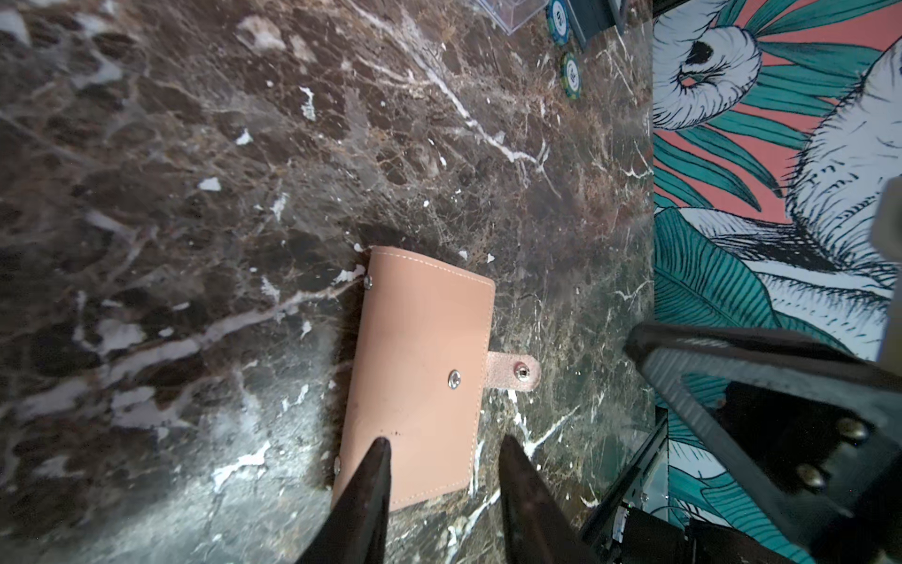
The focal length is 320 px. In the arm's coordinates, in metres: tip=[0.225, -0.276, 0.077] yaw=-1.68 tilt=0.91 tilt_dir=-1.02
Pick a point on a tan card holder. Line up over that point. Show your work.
Tan card holder: pixel (427, 365)
Going straight down, the gripper lands at: (348, 408)
Offset right in the picture ≈ 0.033 m
Offset up in the picture ≈ 0.013 m
Picture right, in the arm's axes = (cos(yaw), sin(yaw)) = (cos(-1.68), sin(-1.68)) = (-0.109, -0.994)
Picture up, in the arm's axes = (-sin(yaw), cos(yaw)) = (0.994, -0.109)
Move = offset right * picture right + offset up * picture up = 0.033 * (-0.109, -0.994) + 0.013 * (0.994, -0.109) = (0.009, -0.034) m
New position = tip + move = (0.225, -0.276) + (0.009, -0.034) = (0.234, -0.310) m
Length of the move = sqrt(0.009^2 + (-0.034)^2) = 0.035 m
Lined up to begin with (within 0.02 m)? 0.035 >= 0.02, so no
